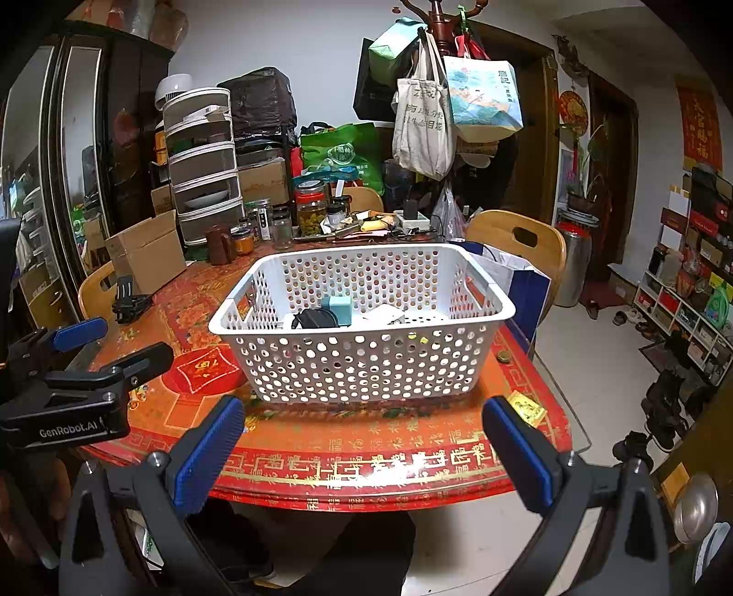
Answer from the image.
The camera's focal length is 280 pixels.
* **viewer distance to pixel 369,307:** 460 millimeters
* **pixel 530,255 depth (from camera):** 696 millimeters
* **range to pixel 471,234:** 867 millimeters
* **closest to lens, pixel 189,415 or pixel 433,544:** Pixel 189,415
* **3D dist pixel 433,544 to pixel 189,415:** 836 millimeters
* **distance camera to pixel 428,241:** 803 millimeters
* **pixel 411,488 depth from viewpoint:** 235 millimeters
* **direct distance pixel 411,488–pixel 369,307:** 292 millimeters
